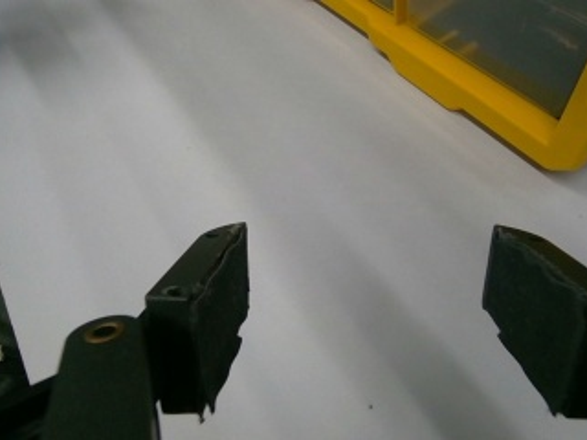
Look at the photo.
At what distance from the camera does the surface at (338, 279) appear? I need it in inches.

7.5 inches

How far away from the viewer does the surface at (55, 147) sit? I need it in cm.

29.2 centimetres

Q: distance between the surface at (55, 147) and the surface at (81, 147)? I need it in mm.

21 millimetres

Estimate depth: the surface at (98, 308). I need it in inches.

8.5 inches

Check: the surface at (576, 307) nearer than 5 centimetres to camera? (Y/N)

N

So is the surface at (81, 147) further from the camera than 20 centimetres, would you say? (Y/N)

Y

